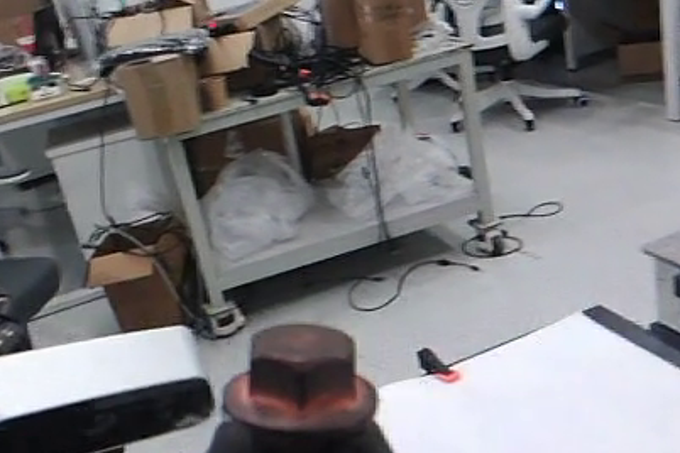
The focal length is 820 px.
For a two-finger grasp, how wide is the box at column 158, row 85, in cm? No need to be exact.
19 cm
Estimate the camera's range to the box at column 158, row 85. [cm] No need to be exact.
217 cm
